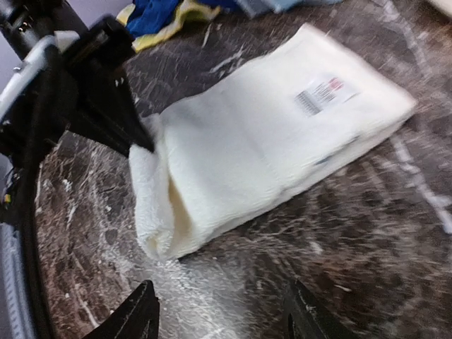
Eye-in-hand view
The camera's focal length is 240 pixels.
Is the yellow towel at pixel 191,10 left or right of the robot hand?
Left.
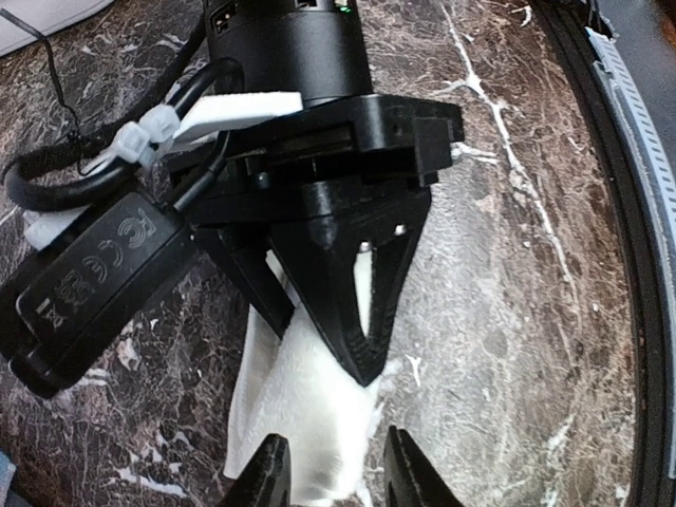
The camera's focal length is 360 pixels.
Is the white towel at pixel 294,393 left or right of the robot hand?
Left.
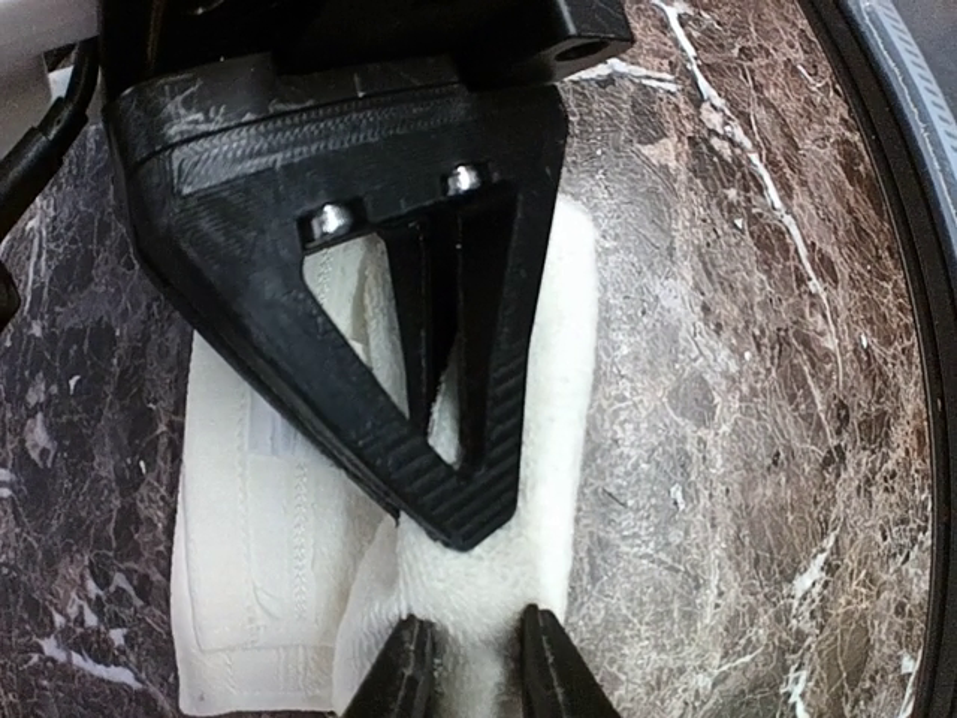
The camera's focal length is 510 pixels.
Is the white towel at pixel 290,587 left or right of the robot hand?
Left.
